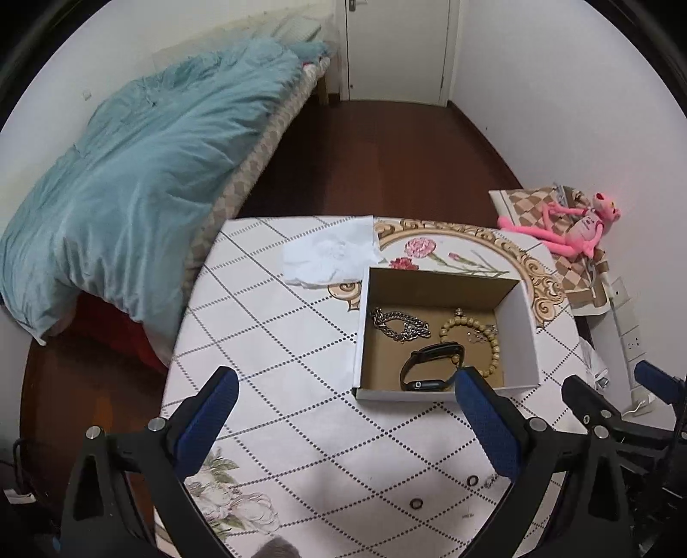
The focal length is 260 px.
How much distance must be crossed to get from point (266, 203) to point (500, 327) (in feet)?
3.501

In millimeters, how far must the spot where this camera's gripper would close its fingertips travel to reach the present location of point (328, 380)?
152

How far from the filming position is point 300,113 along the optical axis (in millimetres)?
1672

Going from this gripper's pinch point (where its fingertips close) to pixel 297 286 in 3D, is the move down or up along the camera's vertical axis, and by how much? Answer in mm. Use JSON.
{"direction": "up", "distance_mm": 41}

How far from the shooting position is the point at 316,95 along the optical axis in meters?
1.763

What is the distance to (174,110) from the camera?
53.4 centimetres

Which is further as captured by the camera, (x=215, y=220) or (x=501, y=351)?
(x=215, y=220)

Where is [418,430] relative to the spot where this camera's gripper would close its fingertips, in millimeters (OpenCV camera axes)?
(75, 108, 107)

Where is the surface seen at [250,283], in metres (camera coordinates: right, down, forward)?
(-0.126, -0.010, 0.336)

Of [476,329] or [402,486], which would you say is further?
[476,329]

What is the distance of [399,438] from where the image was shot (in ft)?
0.769

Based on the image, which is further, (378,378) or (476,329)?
(476,329)

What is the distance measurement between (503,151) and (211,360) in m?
1.640

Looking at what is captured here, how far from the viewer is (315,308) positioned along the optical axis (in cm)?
31.5

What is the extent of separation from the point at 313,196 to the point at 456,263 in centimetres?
90.0

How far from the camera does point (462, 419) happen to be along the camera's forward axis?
0.785ft

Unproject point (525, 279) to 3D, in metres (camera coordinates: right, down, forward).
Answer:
(0.270, -0.019, 0.329)

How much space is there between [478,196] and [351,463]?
4.159 feet

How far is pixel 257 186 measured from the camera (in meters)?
1.162

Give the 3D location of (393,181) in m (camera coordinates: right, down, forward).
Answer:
(0.224, -0.517, 1.151)

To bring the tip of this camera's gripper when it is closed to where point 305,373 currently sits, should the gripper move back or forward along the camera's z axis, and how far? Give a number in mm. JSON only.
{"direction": "forward", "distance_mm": 144}

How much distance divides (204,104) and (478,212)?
1.127 m

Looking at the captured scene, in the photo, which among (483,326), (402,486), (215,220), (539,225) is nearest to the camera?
(402,486)

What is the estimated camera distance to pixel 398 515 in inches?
7.46

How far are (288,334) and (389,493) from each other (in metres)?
0.209

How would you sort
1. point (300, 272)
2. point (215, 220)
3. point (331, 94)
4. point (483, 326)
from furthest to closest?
point (331, 94) > point (215, 220) > point (300, 272) > point (483, 326)

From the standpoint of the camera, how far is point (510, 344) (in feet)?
0.825
